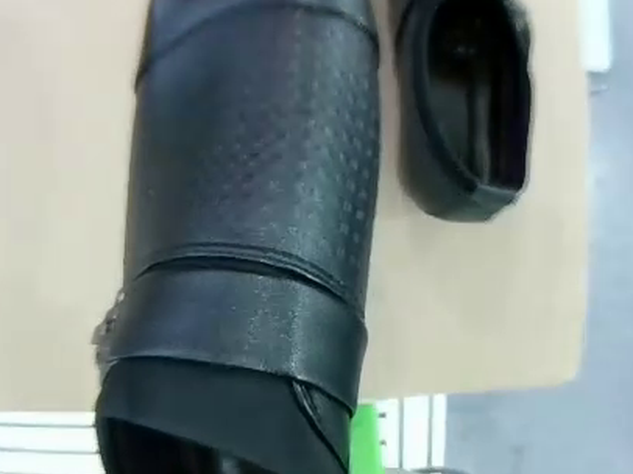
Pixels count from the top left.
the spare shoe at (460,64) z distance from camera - 13.3 inches
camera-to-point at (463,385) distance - 15.4 inches
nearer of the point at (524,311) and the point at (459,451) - the point at (524,311)
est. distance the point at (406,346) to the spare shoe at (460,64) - 7.6 inches
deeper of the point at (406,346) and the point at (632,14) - the point at (632,14)
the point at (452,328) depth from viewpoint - 15.2 inches
